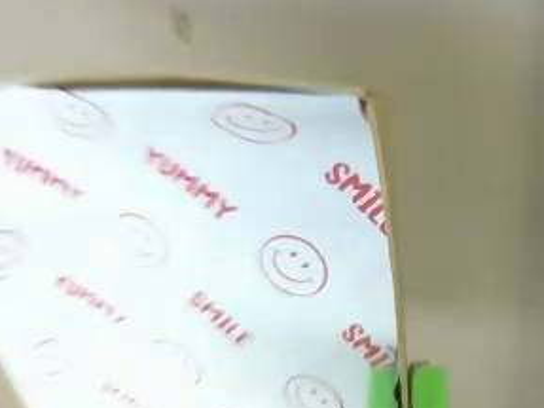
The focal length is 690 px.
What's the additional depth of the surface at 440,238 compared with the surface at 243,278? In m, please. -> 0.190 meters
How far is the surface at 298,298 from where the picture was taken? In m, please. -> 0.148 meters
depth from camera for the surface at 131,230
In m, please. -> 0.153 meters
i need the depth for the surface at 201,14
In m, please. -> 0.354 meters
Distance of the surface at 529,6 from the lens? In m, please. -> 0.294 meters
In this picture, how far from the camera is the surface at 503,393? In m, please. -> 0.351 meters
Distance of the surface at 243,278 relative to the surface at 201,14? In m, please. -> 0.236 meters
